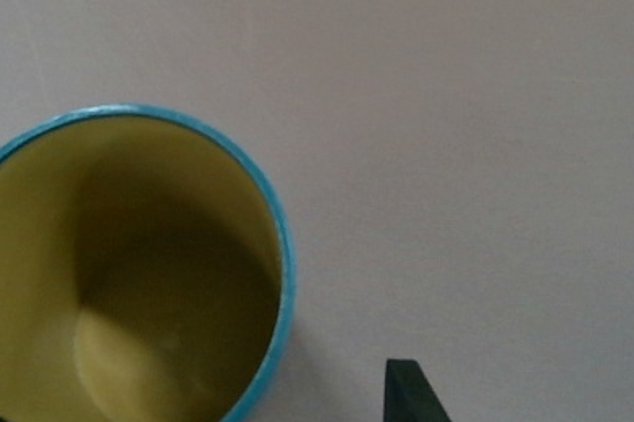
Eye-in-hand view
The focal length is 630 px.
### Is more or less of the cup found on the photo's left half than on its right half? Format: JSON
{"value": "more"}

### Suppose the cup gets flicked horizontally so it leaves the picture as soon as possible. Does it go right or left? Format: JSON
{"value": "left"}

